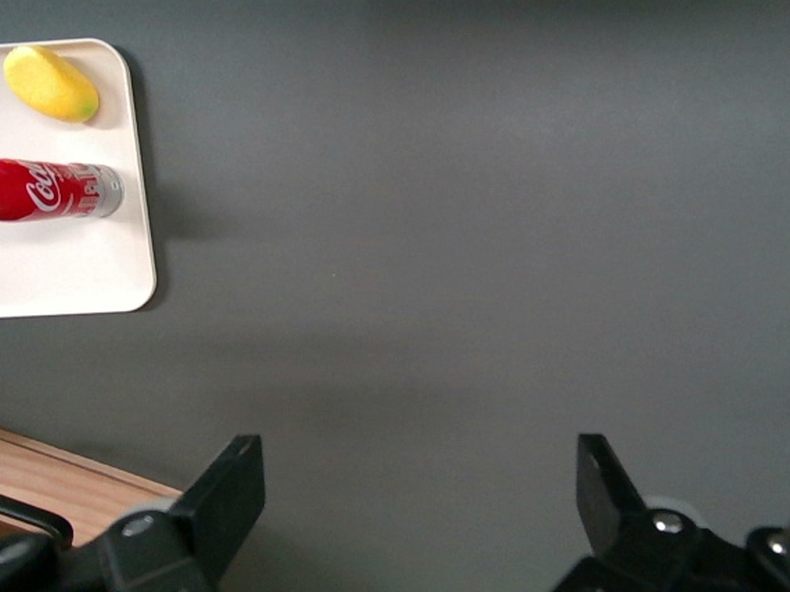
Is the bottle further left than the gripper is? Answer yes or no.
Answer:
Yes
Check the wrist cam and decide if the hand goes up or down to aim at the bottle.
Answer:
up
fingertips to the bottle, forward component along the approach axis only in mm?
Answer:
272
